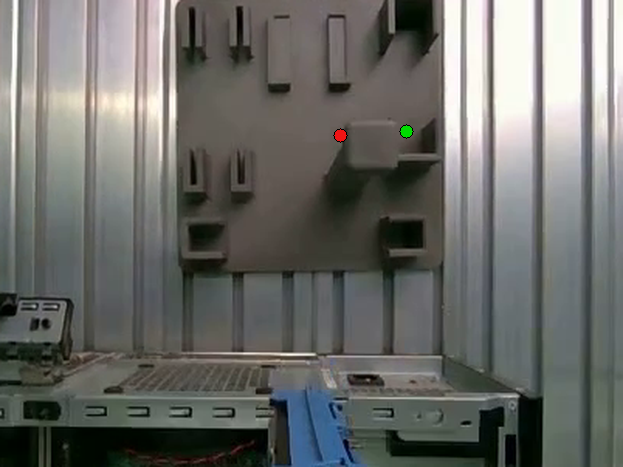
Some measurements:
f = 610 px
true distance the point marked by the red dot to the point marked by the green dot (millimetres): 52
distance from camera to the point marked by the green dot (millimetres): 490
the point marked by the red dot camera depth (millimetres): 487
